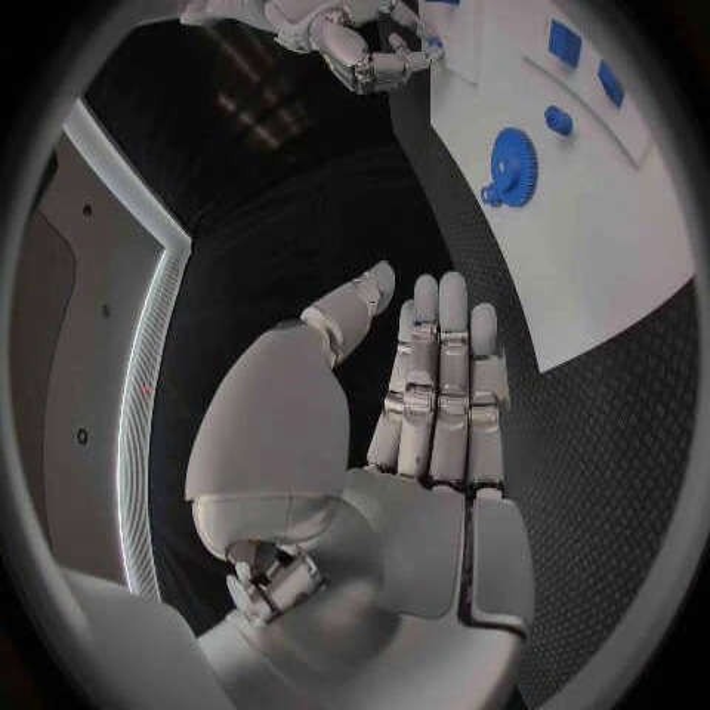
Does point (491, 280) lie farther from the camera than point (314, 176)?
no
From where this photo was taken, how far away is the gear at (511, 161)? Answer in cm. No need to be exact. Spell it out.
eleven centimetres
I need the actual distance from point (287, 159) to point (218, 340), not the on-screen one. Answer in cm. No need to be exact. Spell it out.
one hundred three centimetres
